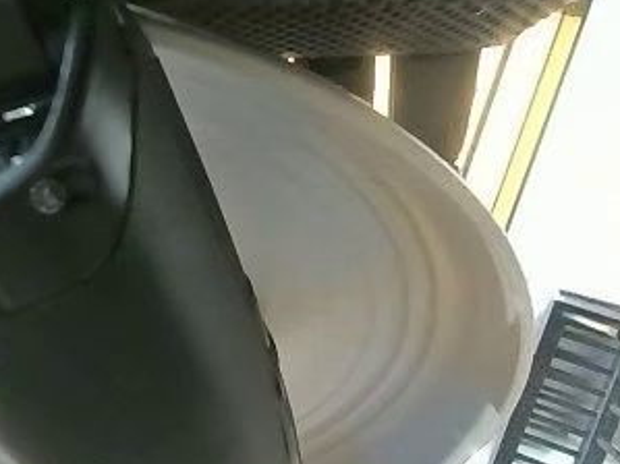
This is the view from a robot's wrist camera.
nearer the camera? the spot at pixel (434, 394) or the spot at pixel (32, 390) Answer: The spot at pixel (32, 390)
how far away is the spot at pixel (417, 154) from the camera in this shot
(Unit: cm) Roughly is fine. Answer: Around 10 cm
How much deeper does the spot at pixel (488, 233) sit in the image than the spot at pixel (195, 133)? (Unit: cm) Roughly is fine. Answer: Around 2 cm
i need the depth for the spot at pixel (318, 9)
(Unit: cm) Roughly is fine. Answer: Around 6 cm
